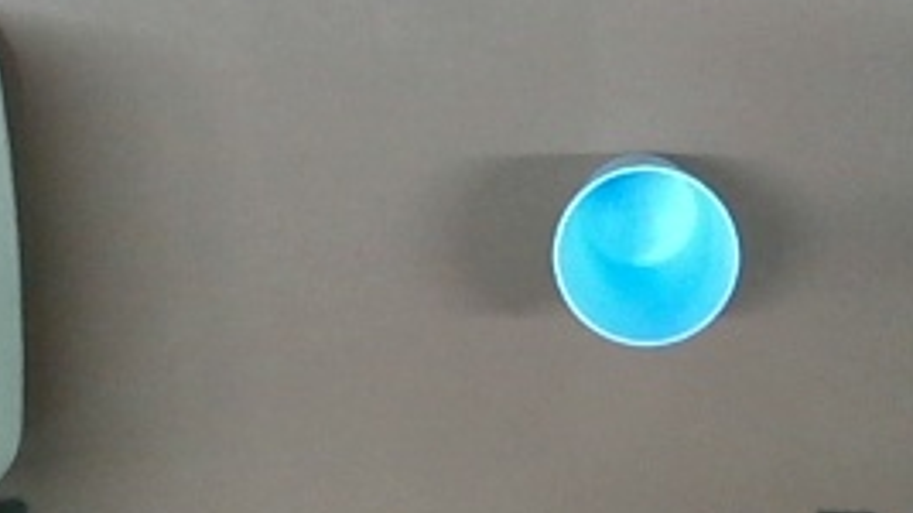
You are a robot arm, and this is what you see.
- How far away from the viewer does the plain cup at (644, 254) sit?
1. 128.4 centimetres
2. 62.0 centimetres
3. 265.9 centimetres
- 2
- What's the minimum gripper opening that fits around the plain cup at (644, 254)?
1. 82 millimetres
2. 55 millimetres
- 1
